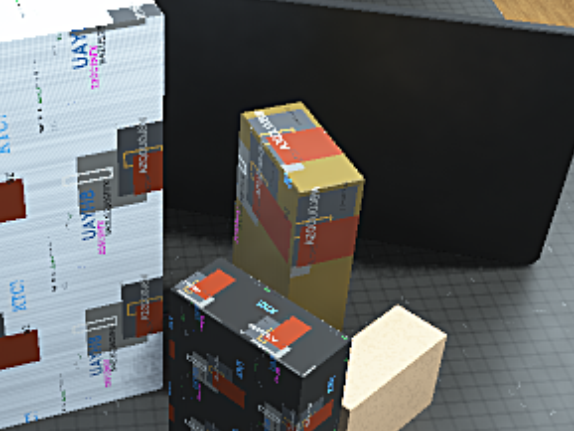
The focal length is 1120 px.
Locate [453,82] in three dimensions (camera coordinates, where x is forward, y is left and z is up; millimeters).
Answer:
(782, -110, 89)

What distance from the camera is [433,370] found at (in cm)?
74.4

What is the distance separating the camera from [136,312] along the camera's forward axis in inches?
27.84

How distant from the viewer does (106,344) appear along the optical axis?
0.713 m

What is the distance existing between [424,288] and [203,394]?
30.5 cm

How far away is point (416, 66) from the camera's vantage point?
77.8 centimetres

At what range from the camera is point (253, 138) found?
2.339 feet

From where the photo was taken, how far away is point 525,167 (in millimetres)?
825

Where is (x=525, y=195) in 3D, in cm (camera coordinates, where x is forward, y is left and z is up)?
(84.4, -17.1, 1.3)

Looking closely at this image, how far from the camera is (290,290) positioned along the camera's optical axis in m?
0.708

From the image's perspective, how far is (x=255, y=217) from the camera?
73.8 cm

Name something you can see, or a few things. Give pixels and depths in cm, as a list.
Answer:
- box (253, 416): 57.8 cm
